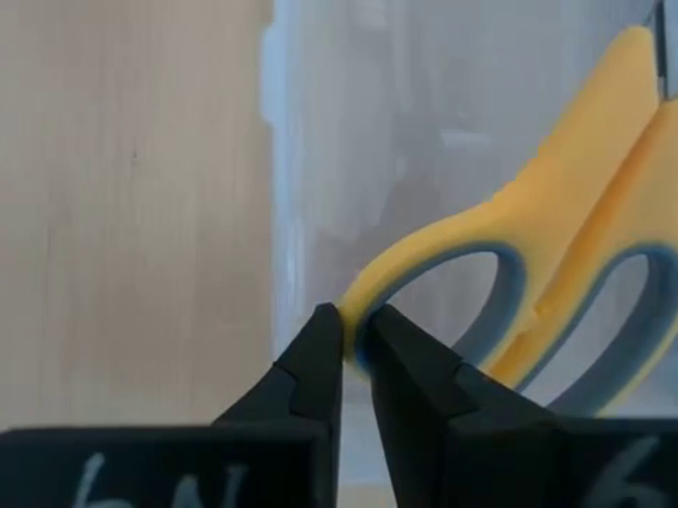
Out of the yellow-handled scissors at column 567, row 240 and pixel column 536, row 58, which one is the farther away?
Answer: Pixel column 536, row 58
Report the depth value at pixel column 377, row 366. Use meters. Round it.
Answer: Around 0.09 m
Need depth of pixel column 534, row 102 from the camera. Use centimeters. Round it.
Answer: Around 17 cm
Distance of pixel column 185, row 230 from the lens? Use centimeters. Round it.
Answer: Around 15 cm
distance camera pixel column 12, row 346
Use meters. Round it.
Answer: Around 0.14 m
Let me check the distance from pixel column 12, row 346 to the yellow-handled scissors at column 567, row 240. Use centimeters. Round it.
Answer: Around 16 cm
